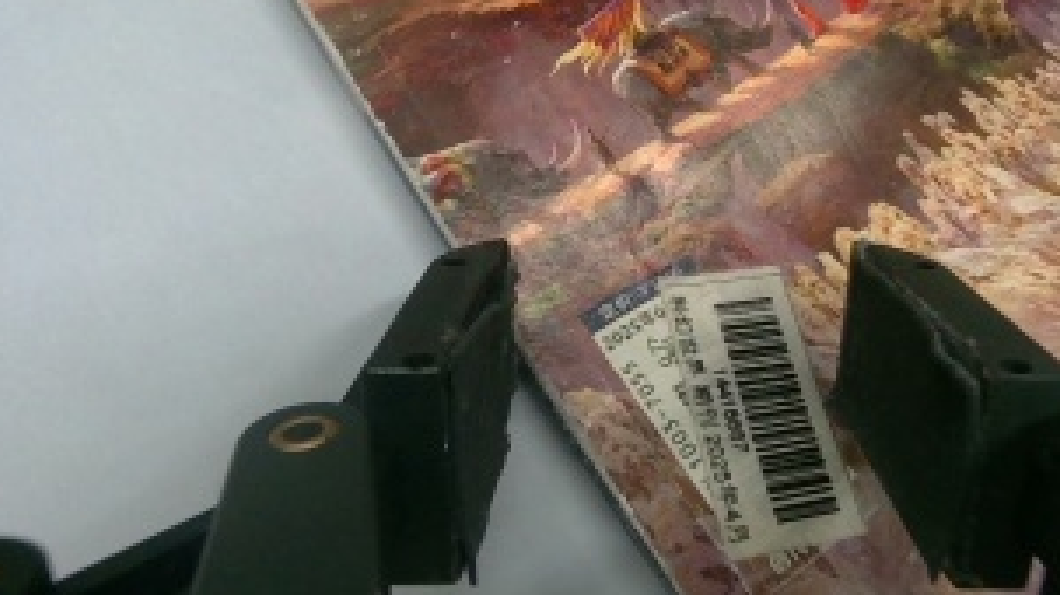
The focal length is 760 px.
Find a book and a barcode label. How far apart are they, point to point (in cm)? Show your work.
Book: at (715, 57), depth ≈ 12.7 cm
Barcode label: at (778, 477), depth ≈ 9.0 cm
Gap across the image ≈ 6.0 cm
Depth gap = 12.7 − 9.0 = 3.7 cm
Straight-line distance = √(gap across the image² + depth gap²) = √(6.0² + 3.7²) = 7.0 cm
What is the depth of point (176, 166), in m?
0.121
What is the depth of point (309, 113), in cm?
12.9
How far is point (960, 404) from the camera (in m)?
0.071
